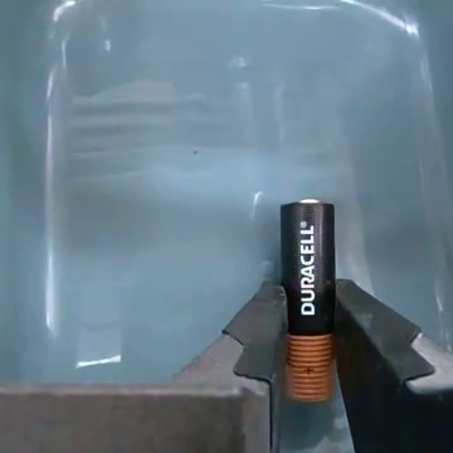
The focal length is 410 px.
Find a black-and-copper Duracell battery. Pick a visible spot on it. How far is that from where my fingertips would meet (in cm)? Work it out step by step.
Where the fingertips would meet: pixel (313, 301), depth ≈ 11.0 cm
Black-and-copper Duracell battery: pixel (307, 215), depth ≈ 9.8 cm
Ahead = object depth - fingertip depth = 9.8 - 11.0 = -1.2 cm
Right of the fingertips ≈ -0.2 cm
Down from the fingertips ≈ -2.2 cm
Distance = √(ahead² + right² + down²) = √((-1.2)² + (-0.2)² + (-2.2)²) = 2.5 cm
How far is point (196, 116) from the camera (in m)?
0.124
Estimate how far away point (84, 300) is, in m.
0.114
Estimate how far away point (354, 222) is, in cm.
12.0
